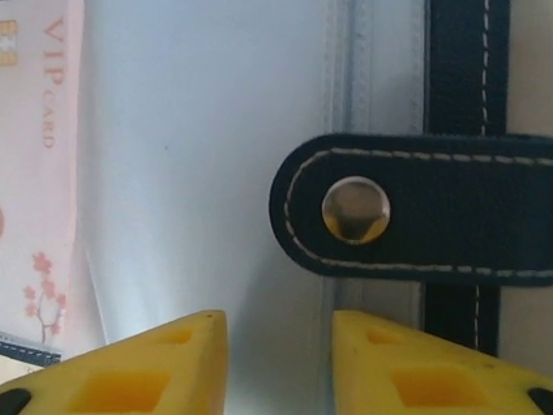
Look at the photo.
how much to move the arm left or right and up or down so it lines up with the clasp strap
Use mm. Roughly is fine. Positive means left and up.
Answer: (-23, 28)
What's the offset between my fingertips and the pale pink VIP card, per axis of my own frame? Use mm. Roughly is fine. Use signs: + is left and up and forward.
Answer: (78, 0, 58)
